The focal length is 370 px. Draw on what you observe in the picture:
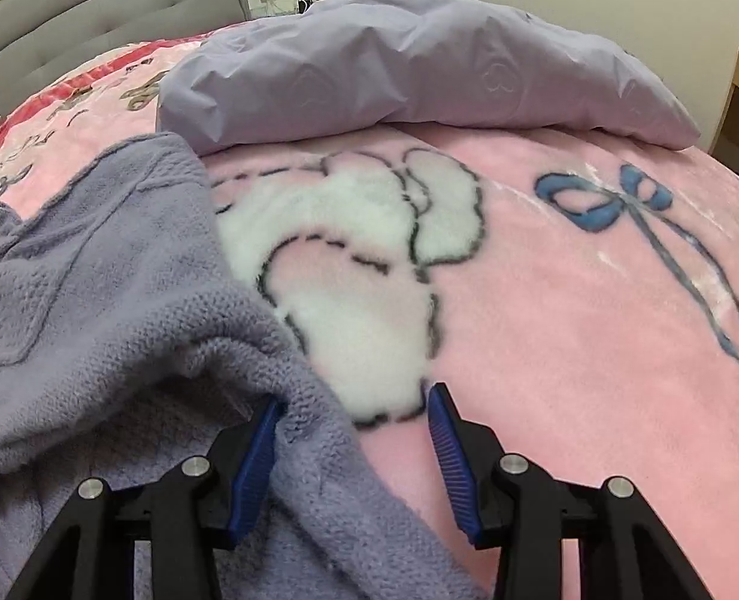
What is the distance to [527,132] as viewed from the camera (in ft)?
0.830

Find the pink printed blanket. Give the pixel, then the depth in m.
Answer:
(606,355), 0.130 m

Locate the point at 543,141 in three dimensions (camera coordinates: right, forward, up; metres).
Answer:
(0.137, 0.248, 0.125)

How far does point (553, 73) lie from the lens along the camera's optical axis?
0.702 feet

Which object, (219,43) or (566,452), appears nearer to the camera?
(566,452)

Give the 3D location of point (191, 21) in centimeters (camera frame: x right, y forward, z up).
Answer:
(-71.8, 105.5, 115.6)

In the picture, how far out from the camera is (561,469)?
100mm

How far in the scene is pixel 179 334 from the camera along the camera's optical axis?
9.3cm

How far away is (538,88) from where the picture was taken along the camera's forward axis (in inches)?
8.74

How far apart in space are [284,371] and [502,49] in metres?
0.258

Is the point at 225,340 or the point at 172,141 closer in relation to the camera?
the point at 225,340

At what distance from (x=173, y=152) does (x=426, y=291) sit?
16.4 centimetres

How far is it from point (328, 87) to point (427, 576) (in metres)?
0.261

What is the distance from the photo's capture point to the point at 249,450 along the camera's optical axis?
80 mm

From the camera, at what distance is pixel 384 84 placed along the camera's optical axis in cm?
22.0

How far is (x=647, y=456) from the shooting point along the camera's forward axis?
0.315 ft

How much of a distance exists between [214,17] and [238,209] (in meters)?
1.575

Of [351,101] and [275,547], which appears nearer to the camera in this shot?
[275,547]
